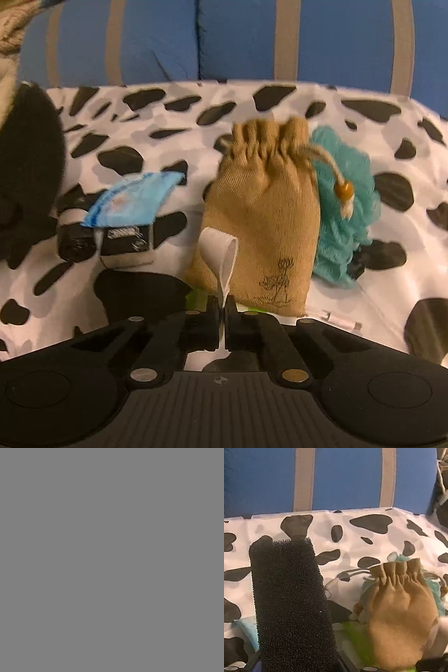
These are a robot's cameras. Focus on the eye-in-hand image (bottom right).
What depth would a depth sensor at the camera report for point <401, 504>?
67.2 cm
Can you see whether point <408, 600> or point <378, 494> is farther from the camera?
point <378, 494>
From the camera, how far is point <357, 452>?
58.3 cm
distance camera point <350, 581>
45.3 cm
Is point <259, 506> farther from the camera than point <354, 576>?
yes
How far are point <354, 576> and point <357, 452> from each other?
31.4 cm
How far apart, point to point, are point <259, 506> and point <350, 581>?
27.1 cm
